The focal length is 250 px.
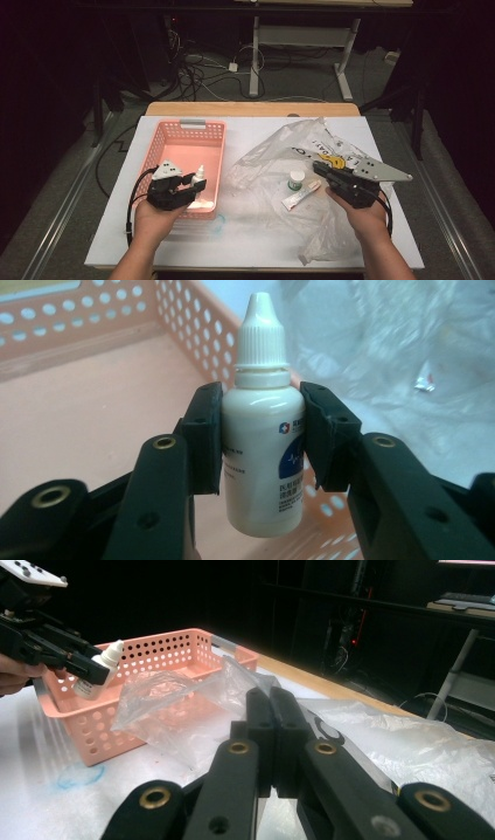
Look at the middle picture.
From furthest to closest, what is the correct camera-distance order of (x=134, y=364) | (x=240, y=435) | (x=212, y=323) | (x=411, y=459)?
(x=134, y=364) → (x=212, y=323) → (x=240, y=435) → (x=411, y=459)

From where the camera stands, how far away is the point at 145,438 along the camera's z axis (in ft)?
0.651

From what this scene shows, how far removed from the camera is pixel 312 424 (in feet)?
0.305

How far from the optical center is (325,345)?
0.288m

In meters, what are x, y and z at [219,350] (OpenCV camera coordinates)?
(-0.022, -0.053, 0.191)

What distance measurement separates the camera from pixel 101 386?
0.724 feet

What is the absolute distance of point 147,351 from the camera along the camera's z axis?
0.821 feet

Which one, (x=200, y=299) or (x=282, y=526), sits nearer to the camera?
(x=282, y=526)

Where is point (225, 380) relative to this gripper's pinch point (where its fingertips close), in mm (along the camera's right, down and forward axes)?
(-22, -27, 94)

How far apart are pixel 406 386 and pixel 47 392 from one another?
0.342 metres

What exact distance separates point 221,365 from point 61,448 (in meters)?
0.133

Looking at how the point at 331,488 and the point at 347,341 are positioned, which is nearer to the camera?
the point at 331,488

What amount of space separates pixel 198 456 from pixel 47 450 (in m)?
0.166

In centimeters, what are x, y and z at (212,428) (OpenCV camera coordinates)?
(-1.1, 0.3, 7.9)

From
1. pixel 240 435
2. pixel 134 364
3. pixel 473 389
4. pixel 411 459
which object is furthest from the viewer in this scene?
pixel 473 389

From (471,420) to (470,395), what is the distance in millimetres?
36

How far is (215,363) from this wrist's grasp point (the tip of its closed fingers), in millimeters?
110

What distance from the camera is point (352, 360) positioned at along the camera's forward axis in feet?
0.923

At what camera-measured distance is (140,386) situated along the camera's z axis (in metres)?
0.226

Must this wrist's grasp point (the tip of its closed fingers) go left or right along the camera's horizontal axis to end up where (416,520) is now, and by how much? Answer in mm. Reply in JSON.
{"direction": "right", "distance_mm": 29}

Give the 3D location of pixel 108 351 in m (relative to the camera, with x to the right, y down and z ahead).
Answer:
(-0.135, -0.066, 0.243)

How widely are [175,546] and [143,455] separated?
33 millimetres

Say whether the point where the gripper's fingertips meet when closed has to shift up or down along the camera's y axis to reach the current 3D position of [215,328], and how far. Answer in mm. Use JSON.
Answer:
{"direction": "up", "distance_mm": 62}

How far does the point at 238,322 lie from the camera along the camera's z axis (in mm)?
162

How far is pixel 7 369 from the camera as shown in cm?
21.6

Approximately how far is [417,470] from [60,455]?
215 millimetres

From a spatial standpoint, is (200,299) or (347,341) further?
(347,341)
